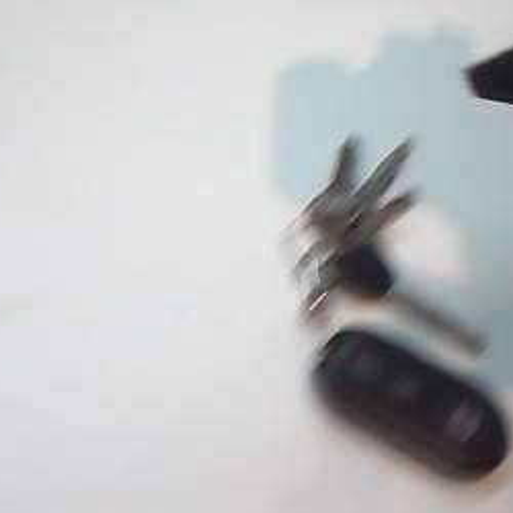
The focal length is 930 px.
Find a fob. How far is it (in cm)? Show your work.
Position in the image: (374, 382)
Opposite edges: (321, 351), (503, 454)
Size in the image = sqrt((503 - 321)^2 + (454 - 351)^2) = 209 px
Real size ≈ 6.8 cm
Depth = focal length * real size / size in the image = 930 * 6.8 / 209 = 30.3 cm
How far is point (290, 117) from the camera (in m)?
0.395
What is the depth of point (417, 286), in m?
0.355
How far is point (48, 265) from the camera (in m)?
0.325
